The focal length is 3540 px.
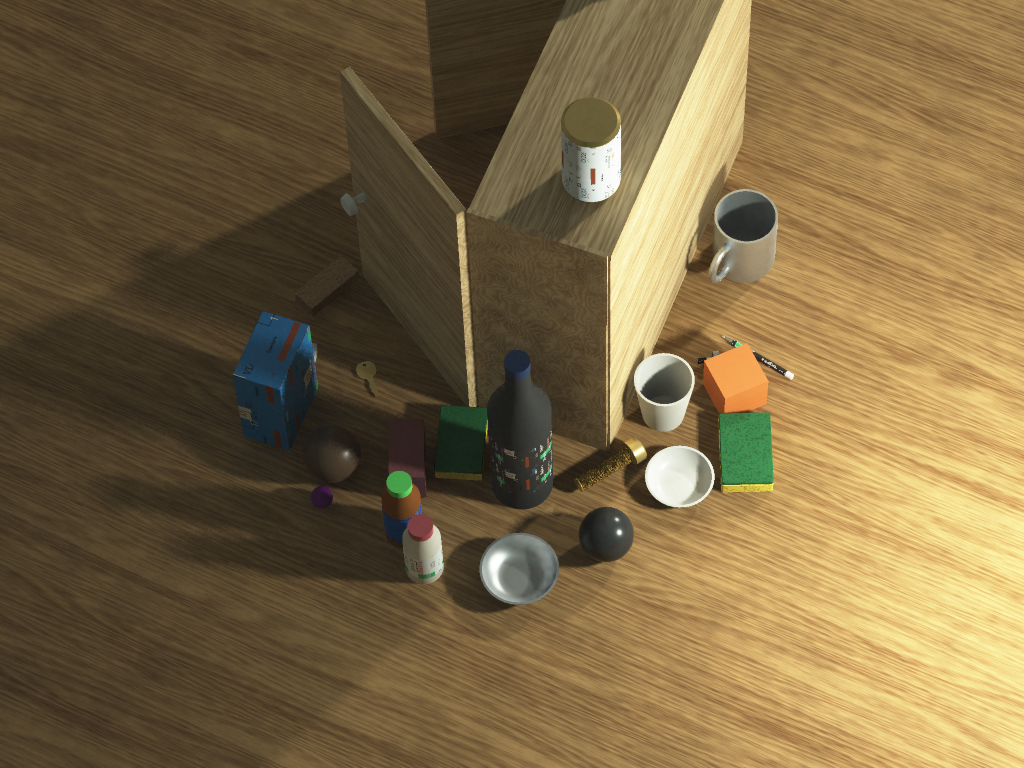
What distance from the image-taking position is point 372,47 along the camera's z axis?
4.646 metres

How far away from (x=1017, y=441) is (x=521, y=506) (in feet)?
2.015

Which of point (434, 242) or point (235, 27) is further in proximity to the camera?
point (235, 27)

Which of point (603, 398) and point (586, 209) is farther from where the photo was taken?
point (603, 398)

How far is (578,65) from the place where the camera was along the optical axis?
4071 mm

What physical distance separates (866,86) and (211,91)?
852mm

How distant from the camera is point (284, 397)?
425.4 cm

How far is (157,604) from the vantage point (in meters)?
4.261

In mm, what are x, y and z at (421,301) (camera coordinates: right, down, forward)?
(-110, -100, 4299)

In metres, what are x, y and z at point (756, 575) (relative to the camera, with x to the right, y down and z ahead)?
(0.294, 0.230, 4.262)

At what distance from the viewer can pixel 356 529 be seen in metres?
4.304

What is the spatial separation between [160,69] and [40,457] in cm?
58.5

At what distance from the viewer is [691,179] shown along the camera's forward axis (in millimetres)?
4286

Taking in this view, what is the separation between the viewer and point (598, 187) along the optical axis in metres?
3.950

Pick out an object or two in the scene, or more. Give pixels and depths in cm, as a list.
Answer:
- cube (735, 381): 432.5 cm
- ball (606, 534): 422.3 cm

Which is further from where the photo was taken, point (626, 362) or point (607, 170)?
point (626, 362)

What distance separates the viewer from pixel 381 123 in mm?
4039

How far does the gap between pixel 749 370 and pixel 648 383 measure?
125 mm
